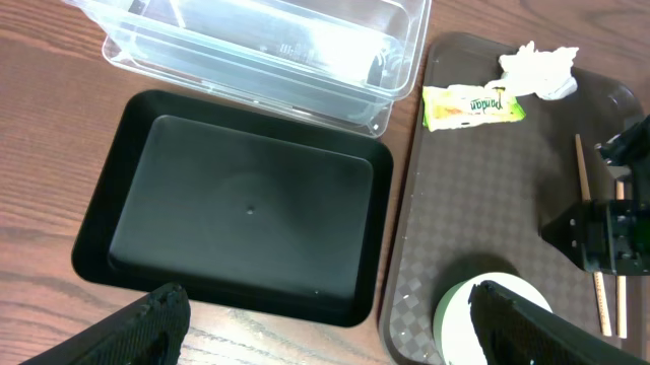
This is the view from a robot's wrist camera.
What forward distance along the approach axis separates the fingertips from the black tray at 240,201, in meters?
0.231m

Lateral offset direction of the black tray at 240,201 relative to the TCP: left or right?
left

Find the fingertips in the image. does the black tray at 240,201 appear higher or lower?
higher

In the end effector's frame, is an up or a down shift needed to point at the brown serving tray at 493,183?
down

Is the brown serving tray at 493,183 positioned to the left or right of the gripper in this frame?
right

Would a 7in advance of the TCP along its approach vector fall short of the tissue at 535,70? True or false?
true

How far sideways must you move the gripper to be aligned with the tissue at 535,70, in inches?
right: 10.2in

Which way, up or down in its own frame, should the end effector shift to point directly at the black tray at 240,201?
down

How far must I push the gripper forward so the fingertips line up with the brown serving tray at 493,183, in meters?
0.282m

